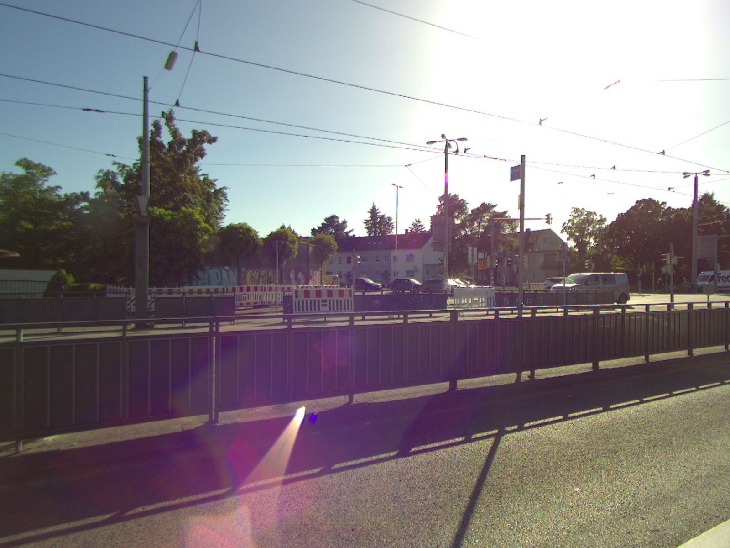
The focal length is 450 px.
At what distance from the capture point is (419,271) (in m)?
78.8

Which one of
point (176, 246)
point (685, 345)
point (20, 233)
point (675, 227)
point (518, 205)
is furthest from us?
point (675, 227)

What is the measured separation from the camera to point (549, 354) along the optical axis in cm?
627

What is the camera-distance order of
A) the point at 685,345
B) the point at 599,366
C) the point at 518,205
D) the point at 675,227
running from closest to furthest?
the point at 518,205
the point at 599,366
the point at 685,345
the point at 675,227

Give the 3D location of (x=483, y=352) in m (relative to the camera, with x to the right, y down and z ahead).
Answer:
(1.58, 1.01, 5.91)

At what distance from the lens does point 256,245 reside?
24.4 meters

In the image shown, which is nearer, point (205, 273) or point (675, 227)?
point (205, 273)

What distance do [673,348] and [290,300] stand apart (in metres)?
10.3

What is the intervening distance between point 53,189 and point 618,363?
44.3 m

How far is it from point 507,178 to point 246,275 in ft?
65.6

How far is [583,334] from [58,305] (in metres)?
12.1

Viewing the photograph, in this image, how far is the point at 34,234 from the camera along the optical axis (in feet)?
121

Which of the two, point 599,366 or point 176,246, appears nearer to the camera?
point 599,366

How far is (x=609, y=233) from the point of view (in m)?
67.4

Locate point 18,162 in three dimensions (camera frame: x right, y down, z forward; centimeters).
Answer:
(-2881, -889, 3929)

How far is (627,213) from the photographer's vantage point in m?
66.5

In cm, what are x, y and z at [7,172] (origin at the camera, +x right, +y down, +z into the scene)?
(-3544, -963, 4695)

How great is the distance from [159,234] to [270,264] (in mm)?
6402

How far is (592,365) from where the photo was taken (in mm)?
6789

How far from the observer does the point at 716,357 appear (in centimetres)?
802

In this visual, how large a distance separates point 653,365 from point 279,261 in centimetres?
2158

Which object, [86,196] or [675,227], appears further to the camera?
[675,227]

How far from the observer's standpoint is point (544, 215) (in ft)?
123
